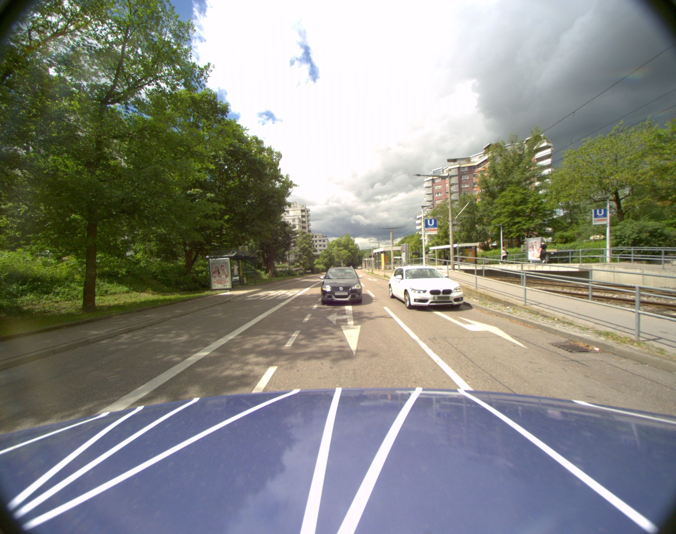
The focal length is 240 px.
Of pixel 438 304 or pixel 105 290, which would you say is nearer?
pixel 438 304

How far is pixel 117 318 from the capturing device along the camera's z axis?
787 cm

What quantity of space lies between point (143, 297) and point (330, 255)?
63628 millimetres

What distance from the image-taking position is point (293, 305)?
10343mm

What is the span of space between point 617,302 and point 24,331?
18.6m

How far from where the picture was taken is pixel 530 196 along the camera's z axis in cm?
4212

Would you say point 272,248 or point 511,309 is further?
point 272,248

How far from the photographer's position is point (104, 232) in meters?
9.67

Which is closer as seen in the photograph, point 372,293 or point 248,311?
point 248,311

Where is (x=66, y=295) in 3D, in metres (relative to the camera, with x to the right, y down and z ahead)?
(-12.97, 1.21, 11.27)

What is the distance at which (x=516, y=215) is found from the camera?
4509 cm

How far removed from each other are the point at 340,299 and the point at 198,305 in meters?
6.52

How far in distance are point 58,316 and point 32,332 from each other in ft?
13.4

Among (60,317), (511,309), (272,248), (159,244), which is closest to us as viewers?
(511,309)

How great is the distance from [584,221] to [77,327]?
60060mm

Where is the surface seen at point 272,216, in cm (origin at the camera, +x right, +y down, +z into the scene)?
(-665, -527, 2358)

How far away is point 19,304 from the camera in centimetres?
958

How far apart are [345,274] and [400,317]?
3562 mm

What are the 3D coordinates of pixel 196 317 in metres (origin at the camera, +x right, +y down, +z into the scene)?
(-5.04, 1.70, 8.36)

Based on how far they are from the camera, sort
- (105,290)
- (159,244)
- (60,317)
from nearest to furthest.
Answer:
(60,317), (105,290), (159,244)

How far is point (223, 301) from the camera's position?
11833 millimetres

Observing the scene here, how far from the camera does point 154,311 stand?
941 cm

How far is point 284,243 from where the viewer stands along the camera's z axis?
36.2 metres
